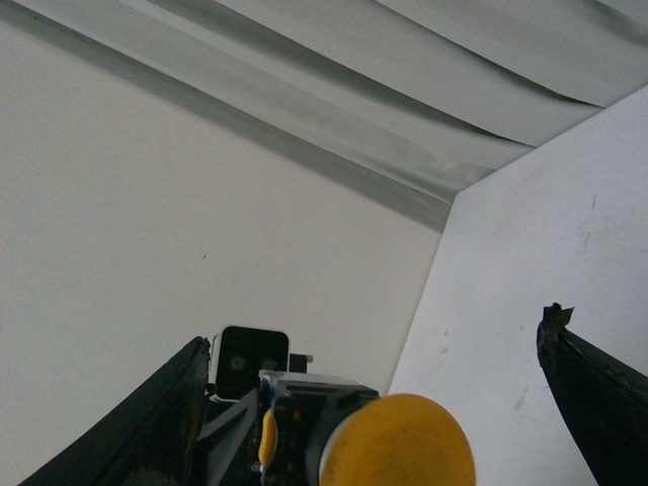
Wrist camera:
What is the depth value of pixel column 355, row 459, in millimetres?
72 millimetres from the camera.
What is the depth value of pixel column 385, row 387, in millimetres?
786 millimetres from the camera.
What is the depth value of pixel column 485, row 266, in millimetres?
630 millimetres from the camera.
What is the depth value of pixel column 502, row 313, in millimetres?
542 millimetres from the camera.
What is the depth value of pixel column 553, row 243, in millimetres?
499 millimetres from the camera.
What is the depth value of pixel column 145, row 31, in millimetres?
635 millimetres from the camera.
